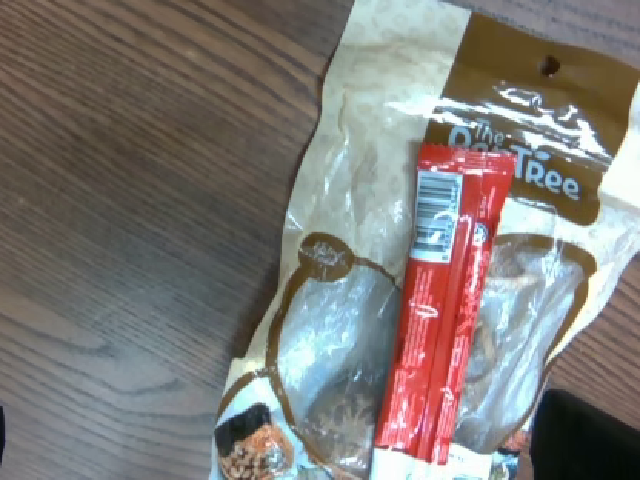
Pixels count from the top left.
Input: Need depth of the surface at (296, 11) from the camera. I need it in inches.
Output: ~7.8 inches
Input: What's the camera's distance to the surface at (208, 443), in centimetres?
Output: ~24.9 centimetres
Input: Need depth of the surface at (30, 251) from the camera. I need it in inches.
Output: ~8.6 inches
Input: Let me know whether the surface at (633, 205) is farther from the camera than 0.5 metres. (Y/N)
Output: N
